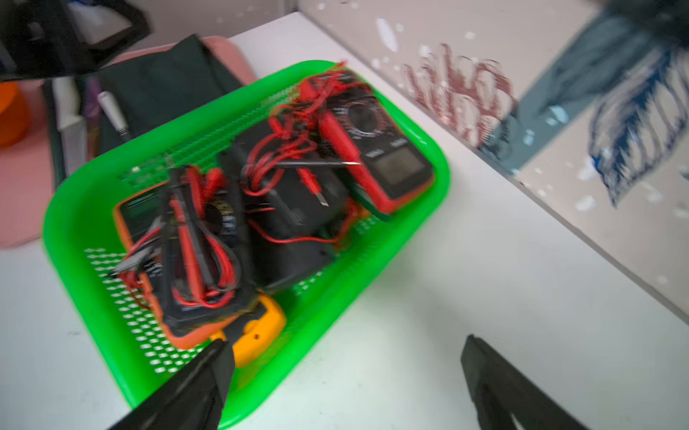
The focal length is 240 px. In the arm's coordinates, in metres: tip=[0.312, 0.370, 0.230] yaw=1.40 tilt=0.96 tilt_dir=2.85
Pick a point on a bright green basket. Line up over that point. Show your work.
Bright green basket: pixel (67, 231)
Going straight down, the gripper lands at: (315, 350)
Error right in the image ≈ -0.229 m
Error up in the image ≈ 0.084 m
Image right, in the arm's axes = (cos(yaw), sin(yaw)) = (cos(1.40), sin(1.40)) = (0.170, 0.985)
Image up, in the arm's axes = (-sin(yaw), cos(yaw)) = (-0.985, 0.170)
Move = error right × image right + error up × image up = -0.229 × (0.170, 0.985) + 0.084 × (-0.985, 0.170) = (-0.122, -0.211) m
Goal = tip + move = (0.312, 0.370) + (-0.122, -0.211) = (0.190, 0.159) m
Distance to move = √((-0.122)² + (-0.211)²) = 0.244 m
Lined up before the move (within 0.02 m)? 0.244 ≥ 0.02, so no
